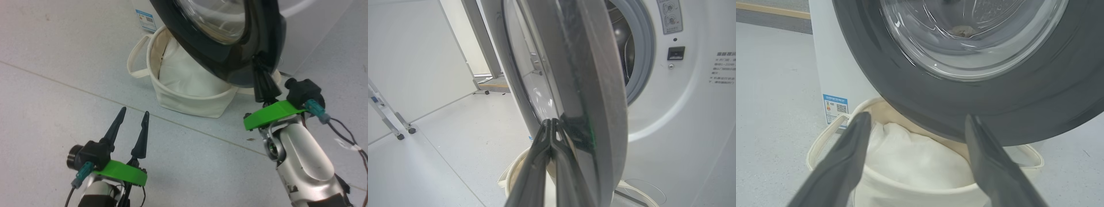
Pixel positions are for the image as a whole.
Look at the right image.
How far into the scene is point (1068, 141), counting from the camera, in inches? 31.7 in or so.
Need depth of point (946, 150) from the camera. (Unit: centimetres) It's 61.0 cm away.
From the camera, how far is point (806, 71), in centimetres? Around 100.2 cm.
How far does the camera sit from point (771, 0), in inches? 49.0 in from the camera.
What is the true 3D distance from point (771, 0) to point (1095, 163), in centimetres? roughly 161.7 cm
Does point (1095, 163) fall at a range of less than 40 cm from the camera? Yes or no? No
